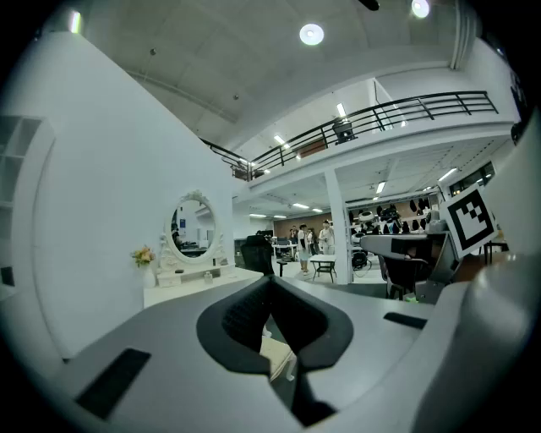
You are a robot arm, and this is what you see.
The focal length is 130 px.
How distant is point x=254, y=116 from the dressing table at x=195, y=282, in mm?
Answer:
5653 mm
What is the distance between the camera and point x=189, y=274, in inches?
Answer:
39.1 in
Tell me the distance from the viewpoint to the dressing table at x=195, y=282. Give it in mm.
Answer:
986 mm
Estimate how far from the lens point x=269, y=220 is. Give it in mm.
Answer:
6579 mm
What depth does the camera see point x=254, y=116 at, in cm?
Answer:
439.0 cm
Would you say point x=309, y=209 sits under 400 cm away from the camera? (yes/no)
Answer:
no
